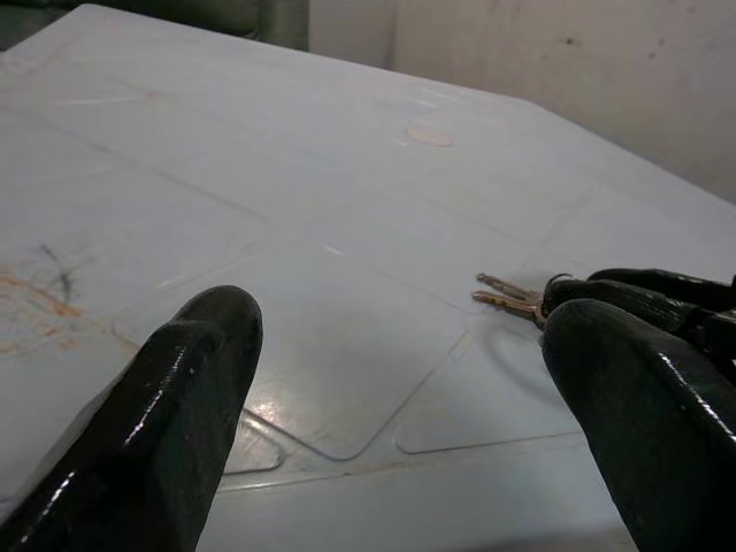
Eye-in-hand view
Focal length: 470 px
Looking through the camera, pixel [572, 205] is about 41.4 cm away.
The z-distance from the camera to pixel [664, 399] is 6.6 cm.
Of pixel [178, 406] and pixel [651, 137], the camera is closer to pixel [178, 406].
Relative to the camera, pixel [445, 373] sits at a depth of 19.1 cm.
The straight-line distance between pixel [664, 399] and pixel [531, 217] is 31.4 cm.
The depth of pixel [501, 300] is 24.3 cm.
Relative to the camera, pixel [531, 217] sits at a depth of 36.3 cm.
